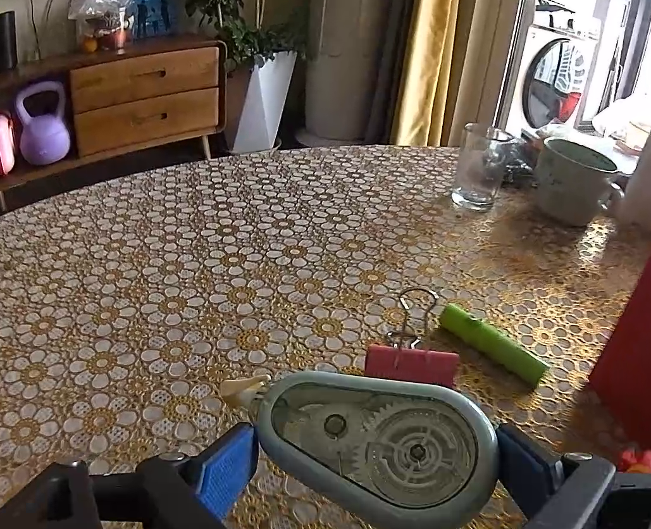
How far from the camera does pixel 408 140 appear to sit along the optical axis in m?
1.656

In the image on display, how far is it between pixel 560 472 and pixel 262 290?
26.0cm

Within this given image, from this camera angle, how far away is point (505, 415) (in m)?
0.246

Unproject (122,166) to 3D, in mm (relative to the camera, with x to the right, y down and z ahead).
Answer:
(-707, -352, 1521)

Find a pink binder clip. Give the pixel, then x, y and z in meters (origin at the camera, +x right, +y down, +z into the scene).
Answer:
(412,364), at (0.046, 0.053, 0.247)

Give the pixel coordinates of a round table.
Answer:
[126,288]

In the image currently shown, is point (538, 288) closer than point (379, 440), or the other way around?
point (379, 440)

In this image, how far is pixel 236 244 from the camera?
377mm

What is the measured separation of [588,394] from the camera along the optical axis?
0.261 meters

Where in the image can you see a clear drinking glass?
(479, 167)

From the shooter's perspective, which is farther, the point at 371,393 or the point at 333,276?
the point at 333,276

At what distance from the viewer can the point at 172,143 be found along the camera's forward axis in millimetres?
1610

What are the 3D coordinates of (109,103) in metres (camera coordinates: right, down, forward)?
(-0.675, -0.508, 1.304)

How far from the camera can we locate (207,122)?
1534 millimetres

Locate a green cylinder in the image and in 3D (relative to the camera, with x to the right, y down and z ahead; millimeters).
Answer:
[493, 343], at (104, 48, 279)

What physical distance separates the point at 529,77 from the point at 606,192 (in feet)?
5.266

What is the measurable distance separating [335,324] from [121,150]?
4.442 ft

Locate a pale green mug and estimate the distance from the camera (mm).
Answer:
[573,189], 423 mm

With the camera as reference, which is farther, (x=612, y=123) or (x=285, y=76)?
(x=612, y=123)

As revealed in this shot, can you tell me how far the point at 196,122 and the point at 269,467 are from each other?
4.840ft

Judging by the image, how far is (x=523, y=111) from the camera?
1812 millimetres

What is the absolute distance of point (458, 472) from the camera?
11.8cm

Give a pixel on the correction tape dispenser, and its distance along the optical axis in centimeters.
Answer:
(380, 453), 12.7 centimeters
